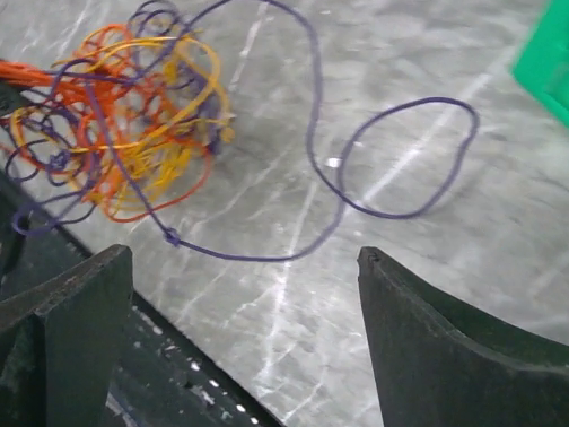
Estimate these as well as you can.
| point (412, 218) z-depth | 22.8 cm |
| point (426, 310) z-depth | 9.4 cm |
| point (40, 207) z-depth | 40.0 cm |
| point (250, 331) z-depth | 27.5 cm |
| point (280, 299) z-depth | 26.5 cm |
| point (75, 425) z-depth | 10.3 cm |
